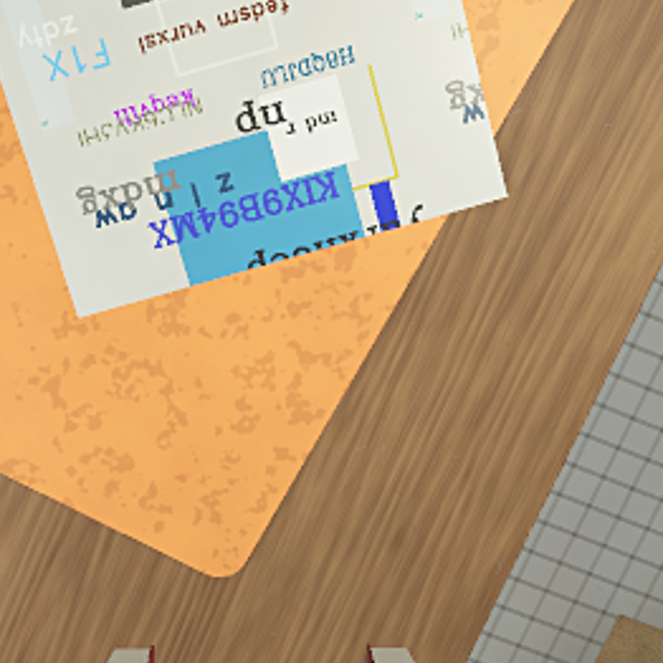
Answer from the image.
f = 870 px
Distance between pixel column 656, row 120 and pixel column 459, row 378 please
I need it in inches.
6.0 in
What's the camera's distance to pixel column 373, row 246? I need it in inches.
I'd estimate 16.2 in.
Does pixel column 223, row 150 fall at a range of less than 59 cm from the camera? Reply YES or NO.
YES
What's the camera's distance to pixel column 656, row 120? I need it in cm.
Roughly 41.4 cm from the viewpoint.
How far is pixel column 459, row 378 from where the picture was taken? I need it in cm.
It's 43.5 cm away.
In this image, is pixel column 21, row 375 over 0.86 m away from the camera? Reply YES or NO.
NO
